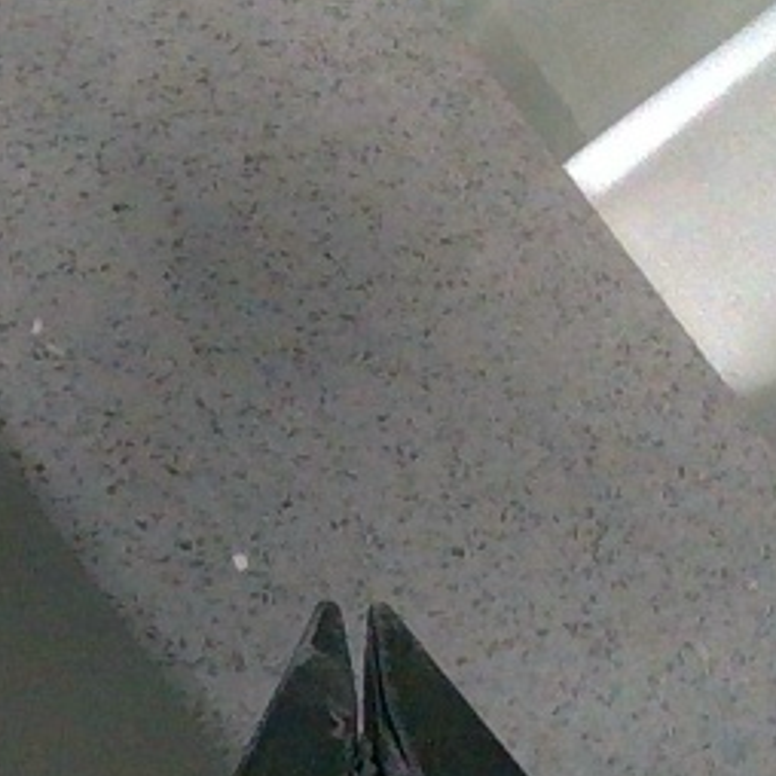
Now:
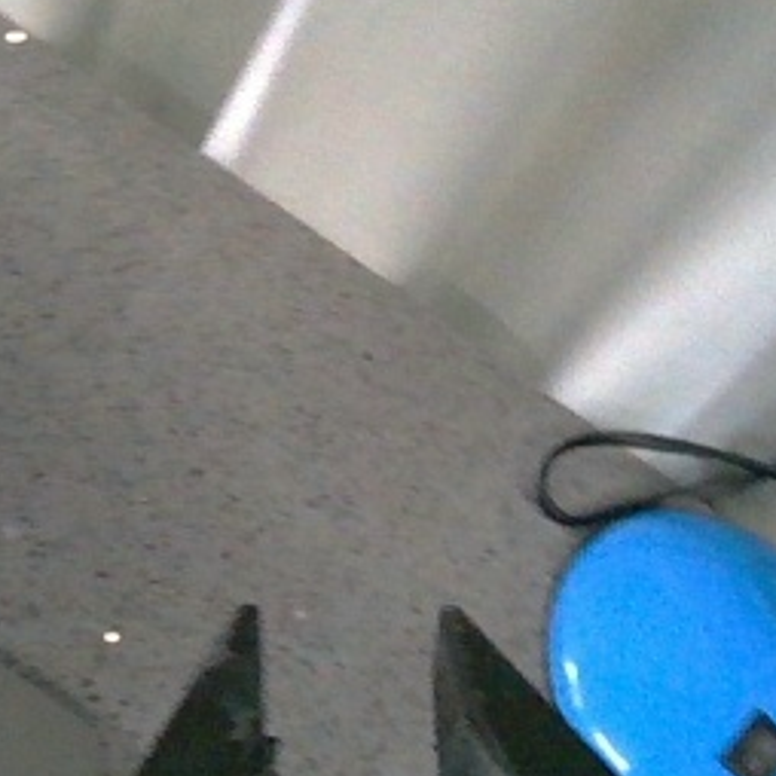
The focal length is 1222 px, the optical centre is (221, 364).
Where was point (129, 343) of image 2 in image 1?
[426, 376]
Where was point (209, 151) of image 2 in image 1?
[574, 172]
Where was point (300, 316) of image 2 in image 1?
[620, 398]
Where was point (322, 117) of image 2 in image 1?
[728, 184]
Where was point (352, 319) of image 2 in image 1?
[675, 419]
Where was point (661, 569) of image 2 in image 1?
out of view
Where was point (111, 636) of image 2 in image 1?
hidden
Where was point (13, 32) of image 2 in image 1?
out of view
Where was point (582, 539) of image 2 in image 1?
out of view
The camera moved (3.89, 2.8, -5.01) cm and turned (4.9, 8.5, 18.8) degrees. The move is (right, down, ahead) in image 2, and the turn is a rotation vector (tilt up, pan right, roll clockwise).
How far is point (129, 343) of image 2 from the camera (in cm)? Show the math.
Match in image 1: (426, 376)
Lens distortion: small
With the camera's turn undone = (426, 376) rotated by (-4.9, -8.5, -18.8) degrees = (256, 442)
Parallax in x = 256 - 129 = 127 px
Pixels from centre = 256 - 221 = 35 px
Depth = (focal length * move right - pixels from centre * move ahead) / parallax = (1222 * 3.89 - 35 * (-5.01)) / 127 = (4753.58 - (-175.35)) / 127 = 4928.93 / 127 = 38.8 cm
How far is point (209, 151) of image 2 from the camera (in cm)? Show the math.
Match in image 1: (574, 172)
Lens distortion: small
With the camera's turn undone = (574, 172) rotated by (-4.9, -8.5, -18.8) degrees = (324, 210)
Parallax in x = 324 - 209 = 115 px
Pixels from centre = 324 - 221 = 103 px
Depth = (focal length * move right - pixels from centre * move ahead) / parallax = (1222 * 3.89 - 103 * (-5.01)) / 115 = (4753.58 - (-516.03)) / 115 = 5269.61 / 115 = 45.8 cm
